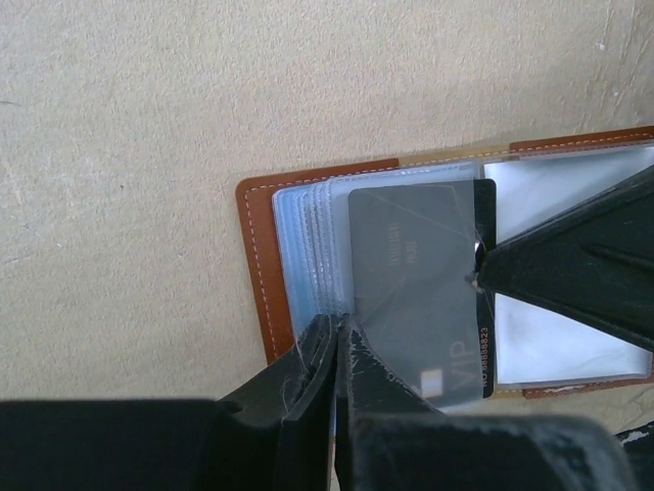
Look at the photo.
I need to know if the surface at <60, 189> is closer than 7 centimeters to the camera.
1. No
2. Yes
1. No

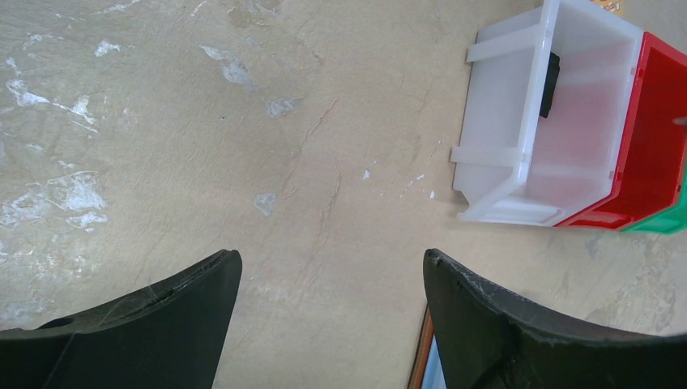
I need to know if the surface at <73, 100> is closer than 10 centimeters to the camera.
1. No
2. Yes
1. No

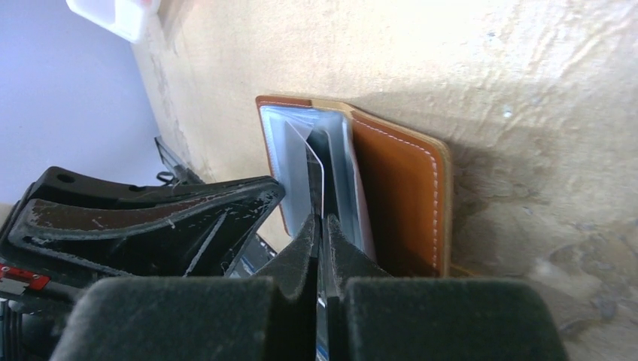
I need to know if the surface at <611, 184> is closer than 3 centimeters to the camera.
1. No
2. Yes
1. No

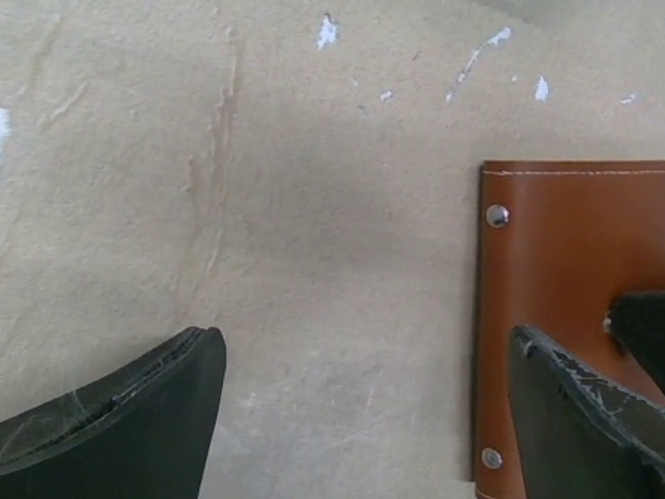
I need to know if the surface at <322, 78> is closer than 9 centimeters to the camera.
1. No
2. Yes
1. No

